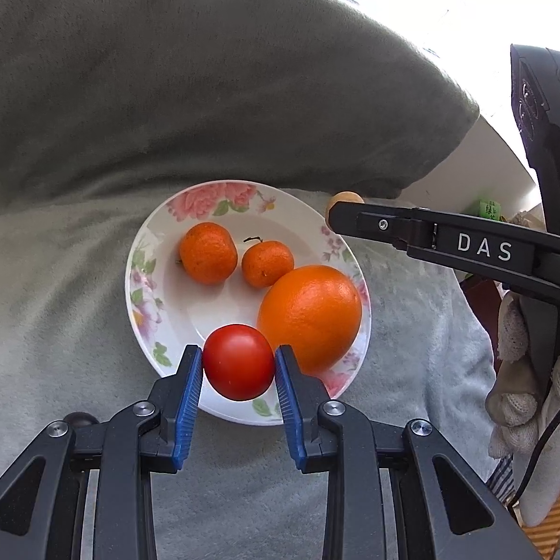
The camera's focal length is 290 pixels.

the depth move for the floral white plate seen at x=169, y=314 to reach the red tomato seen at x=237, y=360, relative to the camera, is closer
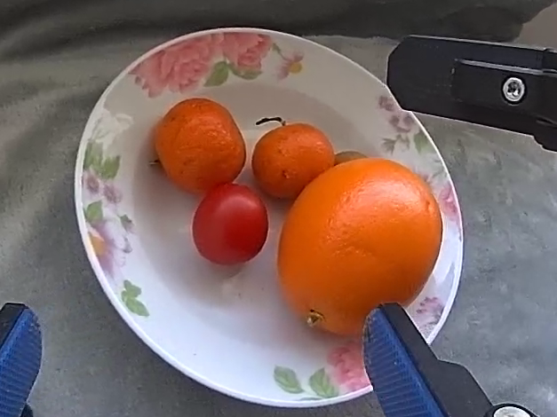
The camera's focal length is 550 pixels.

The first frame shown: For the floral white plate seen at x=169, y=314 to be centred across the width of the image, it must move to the right.
